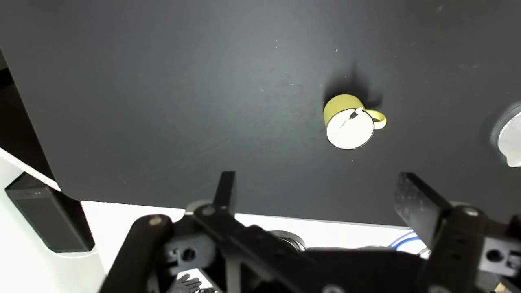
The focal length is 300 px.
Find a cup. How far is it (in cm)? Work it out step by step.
Location: (351, 121)
Edge pixels: (324, 108), (370, 137)
Size in the image = √((370 - 324)² + (137 - 108)²) = 54 px
Real size ≈ 11.2 cm
Depth = focal length × real size / size in the image = 300 × 11.2 / 54 = 62.2 cm
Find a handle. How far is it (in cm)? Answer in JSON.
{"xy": [375, 114], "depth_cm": 63.2}
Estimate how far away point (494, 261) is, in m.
0.114
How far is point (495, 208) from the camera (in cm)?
82.0
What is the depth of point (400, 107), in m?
0.662
